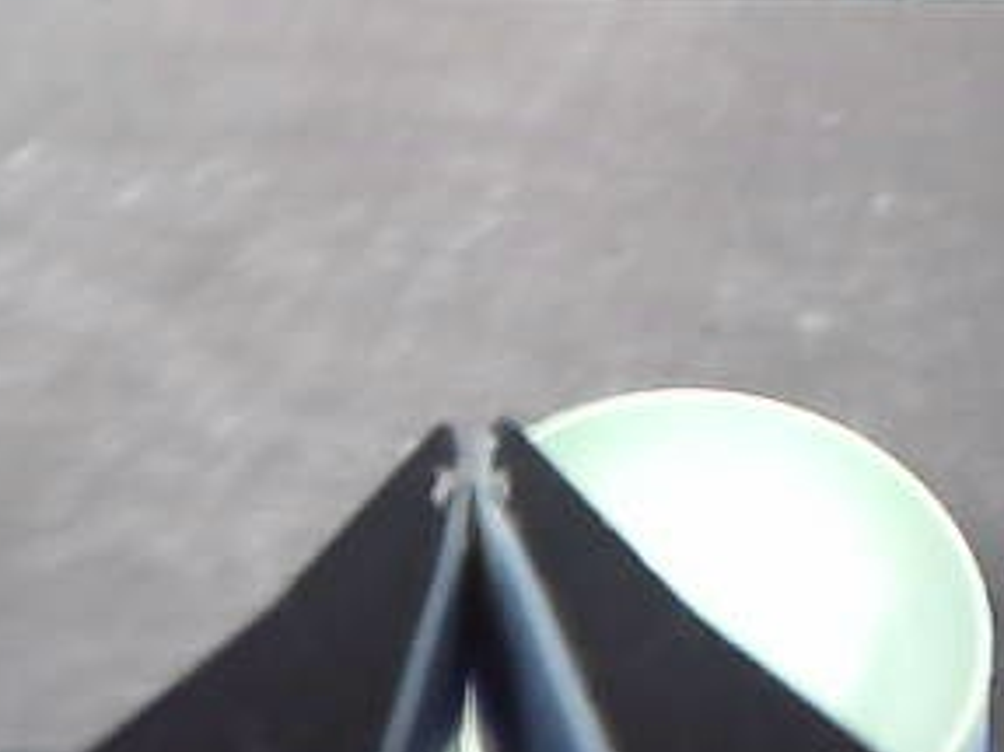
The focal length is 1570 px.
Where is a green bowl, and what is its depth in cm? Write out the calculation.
Position in the image: (792, 533)
Endpoints: (615, 396), (987, 686)
Size in pixels = √((987 - 615)² + (686 - 396)²) = 472 px
Physical size ≈ 12.4 cm
Depth = focal length × physical size / size in pixels = 1570 × 12.4 / 472 = 41.2 cm
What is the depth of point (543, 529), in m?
0.108
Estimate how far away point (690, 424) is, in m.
0.435
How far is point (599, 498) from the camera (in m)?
0.441
